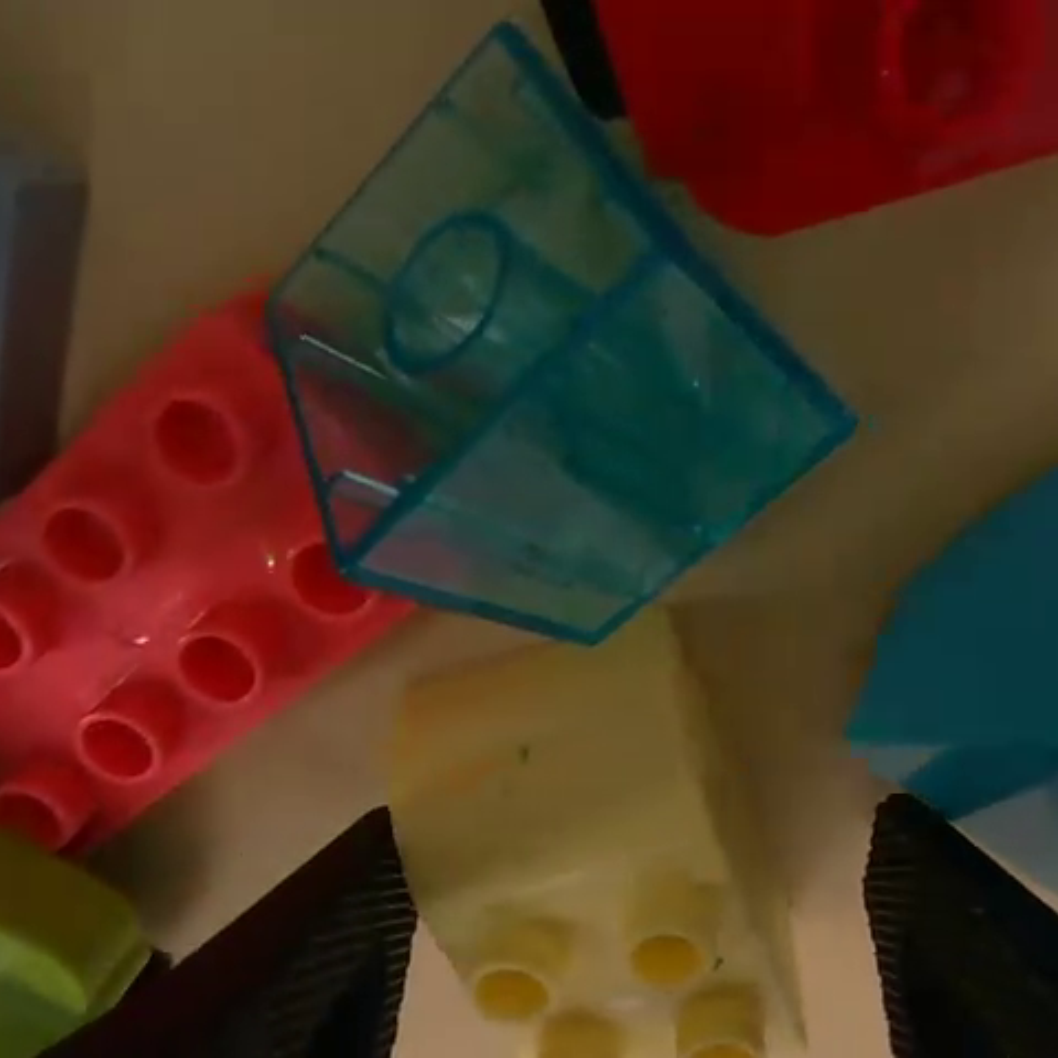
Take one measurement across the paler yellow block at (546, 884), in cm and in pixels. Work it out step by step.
Real size ≈ 3.6 cm
Opposite edges: (429, 922), (752, 820)
Size in the image = √((752 - 429)² + (922 - 820)²) = 339 px
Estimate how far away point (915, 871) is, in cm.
8.0
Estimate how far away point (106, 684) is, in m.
0.086
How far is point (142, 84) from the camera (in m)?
0.075
